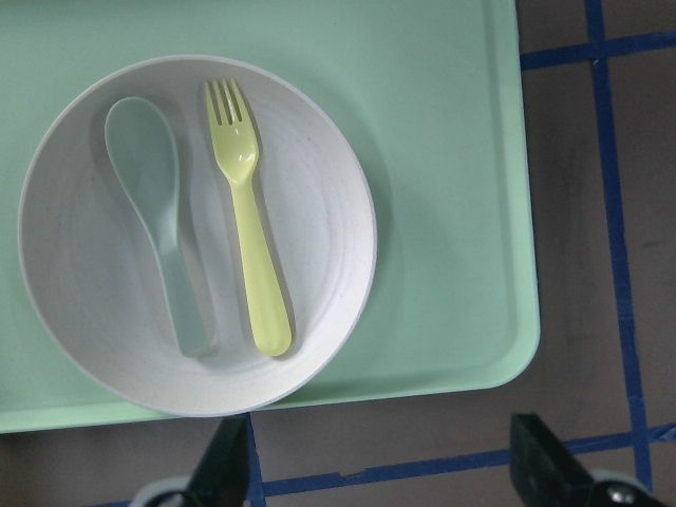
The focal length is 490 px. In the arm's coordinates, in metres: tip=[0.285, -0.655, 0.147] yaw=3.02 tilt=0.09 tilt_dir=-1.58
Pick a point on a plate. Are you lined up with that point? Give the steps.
Plate: at (88, 259)
Spot straight below the gripper: (364, 346)
Error right in the image: about -0.162 m
Error up in the image: about 0.058 m
Image right, in the arm's axes = (cos(yaw), sin(yaw)) = (cos(3.02), sin(3.02)) = (-0.993, 0.121)
Image up, in the arm's axes = (-sin(yaw), cos(yaw)) = (-0.121, -0.993)
Move = error right * image right + error up * image up = -0.162 * (-0.993, 0.121) + 0.058 * (-0.121, -0.993) = (0.154, -0.077) m
New position = tip + move = (0.285, -0.655) + (0.154, -0.077) = (0.439, -0.732) m
Distance to move = sqrt(0.154^2 + (-0.077)^2) = 0.172 m
Lined up (within 0.02 m)? 0.172 >= 0.02, so no
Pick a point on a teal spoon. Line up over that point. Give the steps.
Teal spoon: at (139, 137)
Spot straight below the gripper: (364, 346)
Error right in the image: about -0.125 m
Error up in the image: about 0.126 m
Image right, in the arm's axes = (cos(yaw), sin(yaw)) = (cos(3.02), sin(3.02)) = (-0.993, 0.121)
Image up, in the arm's axes = (-sin(yaw), cos(yaw)) = (-0.121, -0.993)
Move = error right * image right + error up * image up = -0.125 * (-0.993, 0.121) + 0.126 * (-0.121, -0.993) = (0.109, -0.140) m
New position = tip + move = (0.285, -0.655) + (0.109, -0.140) = (0.394, -0.795) m
Distance to move = sqrt(0.109^2 + (-0.140)^2) = 0.177 m
Lined up before moving (within 0.02 m)? 0.177 >= 0.02, so no
